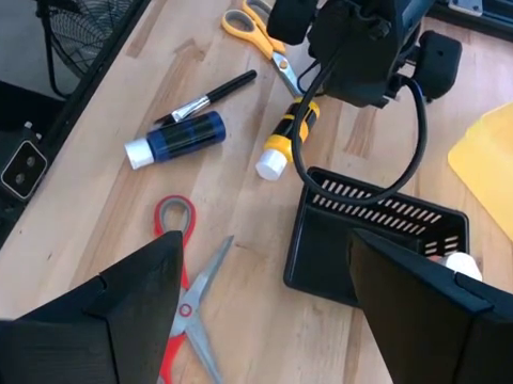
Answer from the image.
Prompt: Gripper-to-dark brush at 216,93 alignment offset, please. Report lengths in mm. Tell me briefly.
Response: Adjust 38 mm to the left and 21 mm up.

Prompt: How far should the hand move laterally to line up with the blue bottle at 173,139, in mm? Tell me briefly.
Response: Maybe 75 mm to the left.

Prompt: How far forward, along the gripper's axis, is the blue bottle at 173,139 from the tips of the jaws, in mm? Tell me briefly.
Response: Roughly 238 mm ahead of the tips.

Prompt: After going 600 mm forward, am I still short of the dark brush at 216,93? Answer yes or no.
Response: No

